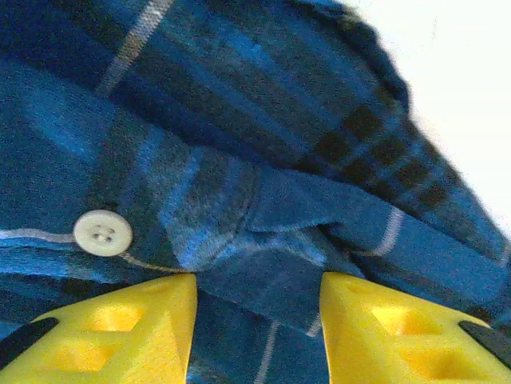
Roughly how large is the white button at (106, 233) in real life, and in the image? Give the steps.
Actual size: about 1.3 cm
Edges: (73, 233), (132, 233)
Size in pixels = 132 - 73 = 59 px
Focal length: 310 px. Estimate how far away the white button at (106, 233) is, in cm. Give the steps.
Depth = focal length * actual size / size in pixels = 310 * 1.3 / 59 = 6.8 cm
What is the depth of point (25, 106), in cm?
6.3
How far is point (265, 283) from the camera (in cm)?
8.7
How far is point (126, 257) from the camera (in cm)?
7.7
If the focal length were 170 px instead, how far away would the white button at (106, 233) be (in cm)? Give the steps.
Depth = focal length * actual size / size in pixels = 170 * 1.3 / 59 = 3.7 cm
